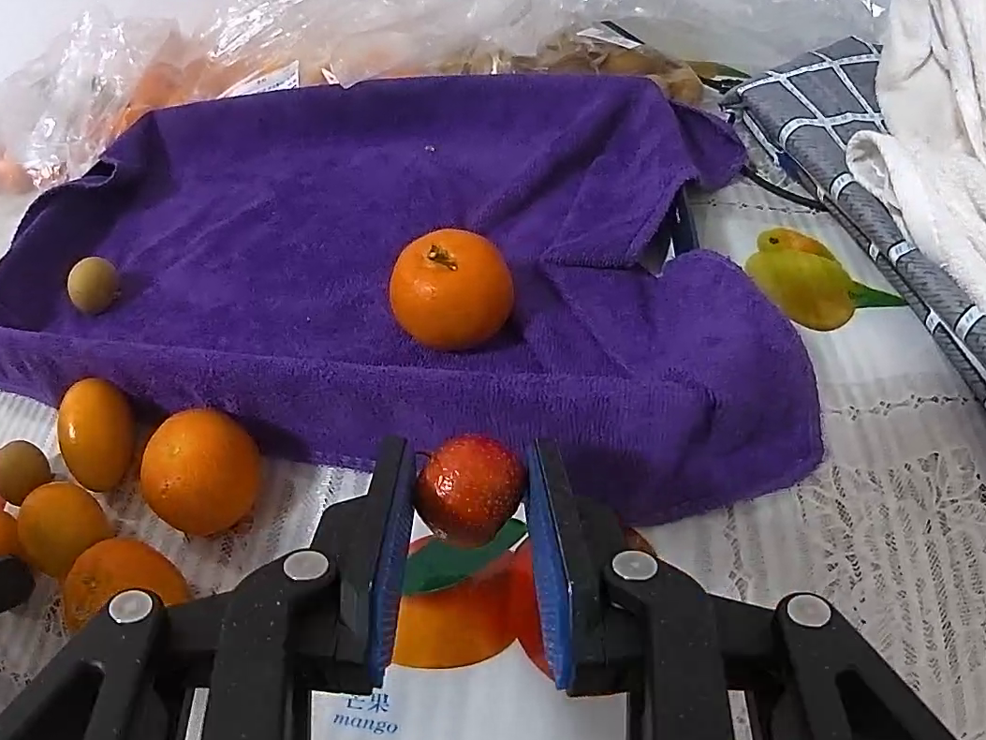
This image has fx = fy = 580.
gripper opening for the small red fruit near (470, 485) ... 1.9 centimeters
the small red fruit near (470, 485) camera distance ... 10.3 centimeters
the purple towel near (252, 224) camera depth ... 27.4 centimeters
